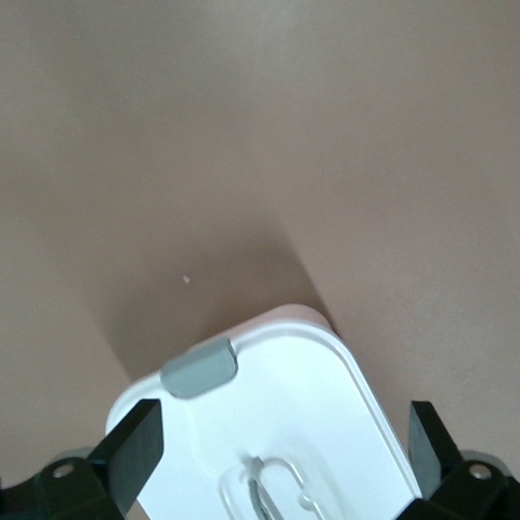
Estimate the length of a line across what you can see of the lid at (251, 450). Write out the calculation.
True span: about 23.6 cm
Edges: (139, 501), (373, 396)
Span in pixels = sqrt((373 - 139)^2 + (501 - 396)^2) = 256 px
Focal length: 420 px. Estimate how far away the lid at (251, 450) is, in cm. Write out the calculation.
Depth = focal length * true span / span in pixels = 420 * 23.6 / 256 = 38.7 cm
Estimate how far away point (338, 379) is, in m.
0.352
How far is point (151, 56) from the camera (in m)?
0.445
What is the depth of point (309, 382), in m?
0.352
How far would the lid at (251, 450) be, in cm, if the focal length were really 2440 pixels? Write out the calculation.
Depth = focal length * true span / span in pixels = 2440 * 23.6 / 256 = 224.9 cm
